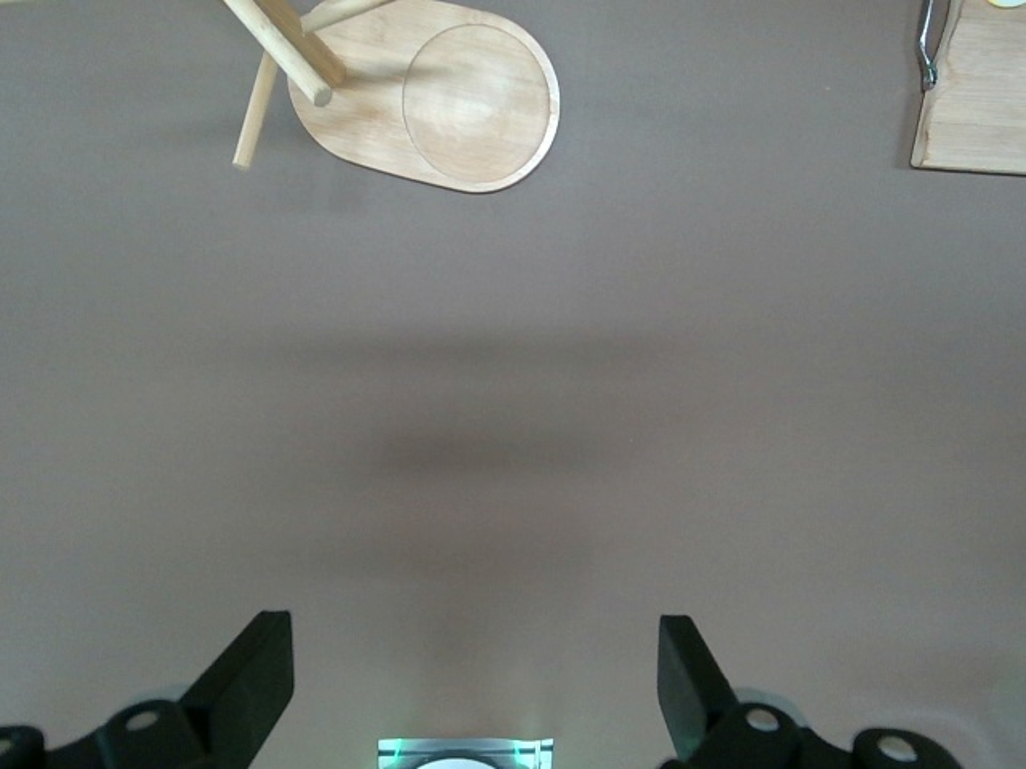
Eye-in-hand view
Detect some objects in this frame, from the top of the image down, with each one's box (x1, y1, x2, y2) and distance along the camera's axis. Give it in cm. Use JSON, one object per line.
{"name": "wooden tray", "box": [289, 0, 559, 192], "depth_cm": 50.1}
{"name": "wooden tray", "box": [912, 0, 1026, 175], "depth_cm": 51.5}

